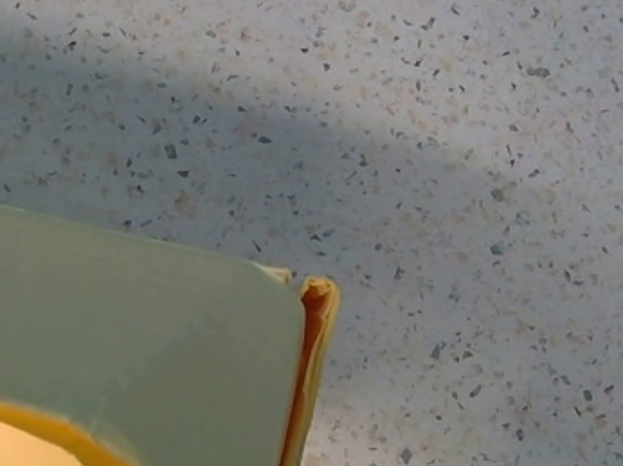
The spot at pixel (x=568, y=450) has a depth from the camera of 21.1 cm.
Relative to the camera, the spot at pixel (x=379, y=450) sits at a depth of 20.1 cm.
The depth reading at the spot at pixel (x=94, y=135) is 20.6 cm.
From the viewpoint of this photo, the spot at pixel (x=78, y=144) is 20.4 cm away.
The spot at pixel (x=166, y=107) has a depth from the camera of 21.1 cm.
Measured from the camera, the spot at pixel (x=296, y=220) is 21.1 cm away.
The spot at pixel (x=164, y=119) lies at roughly 21.0 cm from the camera.
